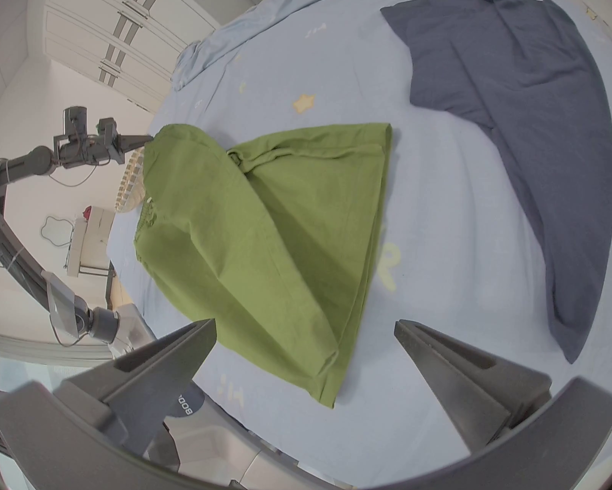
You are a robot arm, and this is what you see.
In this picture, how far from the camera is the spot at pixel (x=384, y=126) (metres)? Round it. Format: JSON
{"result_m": 0.15}
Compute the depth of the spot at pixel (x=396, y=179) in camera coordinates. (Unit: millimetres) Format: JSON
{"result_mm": 157}
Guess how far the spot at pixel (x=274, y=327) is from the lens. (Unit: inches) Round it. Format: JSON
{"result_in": 7}
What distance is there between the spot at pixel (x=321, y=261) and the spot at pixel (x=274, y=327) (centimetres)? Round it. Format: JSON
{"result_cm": 7}
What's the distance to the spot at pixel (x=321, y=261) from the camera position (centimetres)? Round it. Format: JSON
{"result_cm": 17}
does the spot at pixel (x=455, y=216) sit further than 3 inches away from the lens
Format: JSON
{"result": true}
